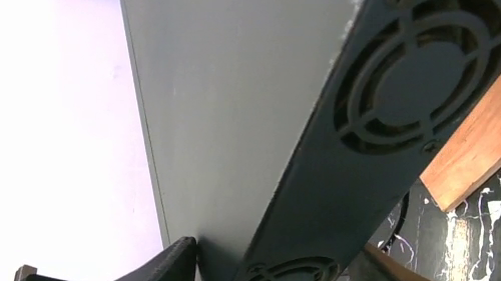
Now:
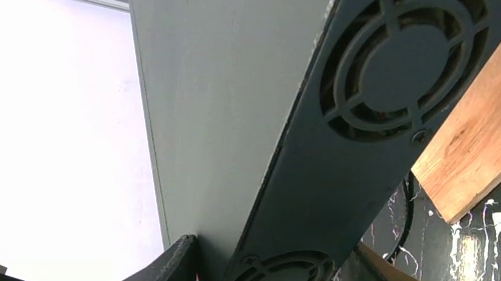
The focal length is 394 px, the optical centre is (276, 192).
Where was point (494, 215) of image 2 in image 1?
[490, 204]
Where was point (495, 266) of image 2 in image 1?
[490, 254]
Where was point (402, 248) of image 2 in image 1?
[397, 236]
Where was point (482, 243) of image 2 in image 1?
[477, 231]
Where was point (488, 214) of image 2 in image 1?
[484, 203]
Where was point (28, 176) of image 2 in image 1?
[18, 165]
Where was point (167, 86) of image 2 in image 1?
[164, 79]
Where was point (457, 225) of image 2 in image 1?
[452, 213]
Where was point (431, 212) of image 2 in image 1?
[427, 200]
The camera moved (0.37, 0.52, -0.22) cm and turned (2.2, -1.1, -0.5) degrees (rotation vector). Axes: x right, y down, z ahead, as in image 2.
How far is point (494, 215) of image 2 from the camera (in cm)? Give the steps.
Match in image 1: (490, 204)
Lens distortion: small
With the camera's turn undone = (490, 204) rotated by (-2.2, 1.1, 0.5) degrees = (500, 221)
Parallax in x = 500 − 494 = 6 px, too small to triangulate
Depth ≈ 36.2 cm
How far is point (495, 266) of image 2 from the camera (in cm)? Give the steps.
Match in image 1: (490, 254)
Lens distortion: small
With the camera's turn undone = (490, 254) rotated by (-2.2, 1.1, 0.5) degrees = (501, 272)
Parallax in x = 501 − 495 = 6 px, too small to triangulate
Depth ≈ 35.8 cm
